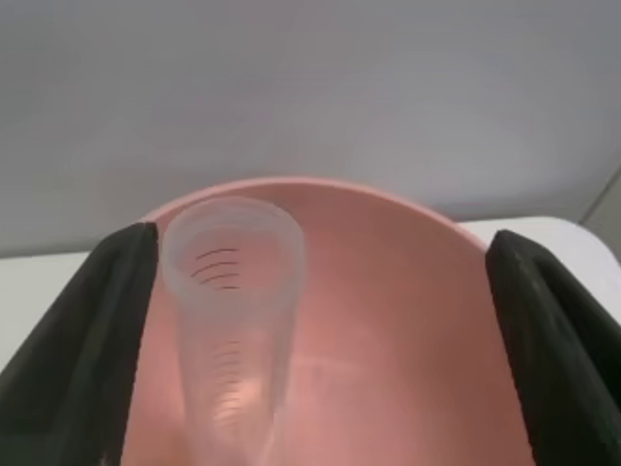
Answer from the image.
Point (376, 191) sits 8.1 in from the camera.
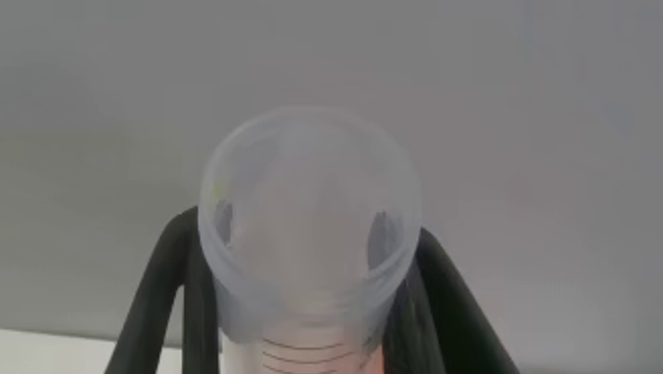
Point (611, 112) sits 10.4 in from the camera.
